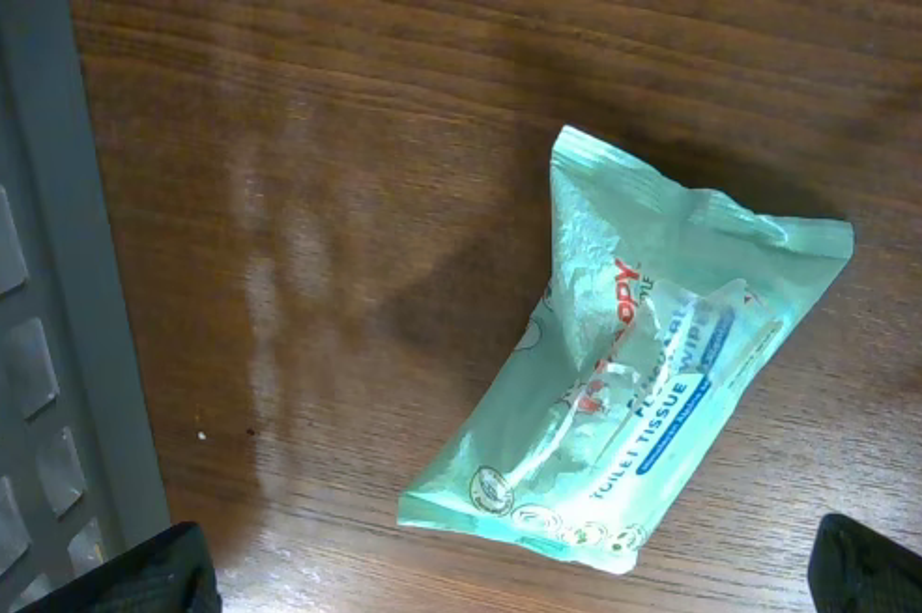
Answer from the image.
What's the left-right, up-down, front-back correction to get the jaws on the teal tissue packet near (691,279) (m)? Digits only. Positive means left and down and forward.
[-0.042, -0.021, 0.065]
